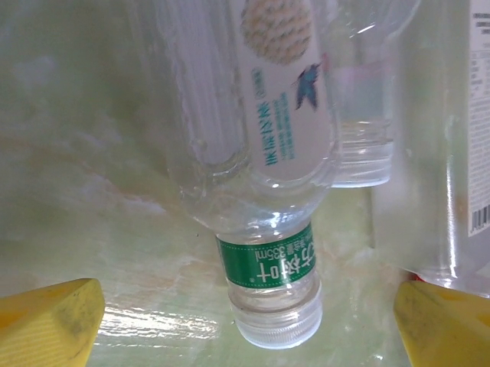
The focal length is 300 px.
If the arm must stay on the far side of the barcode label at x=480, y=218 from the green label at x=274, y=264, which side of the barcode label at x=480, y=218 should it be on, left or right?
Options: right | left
right
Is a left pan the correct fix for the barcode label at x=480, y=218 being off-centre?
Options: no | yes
no
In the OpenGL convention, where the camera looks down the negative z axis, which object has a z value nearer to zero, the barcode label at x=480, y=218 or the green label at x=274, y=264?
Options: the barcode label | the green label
the green label
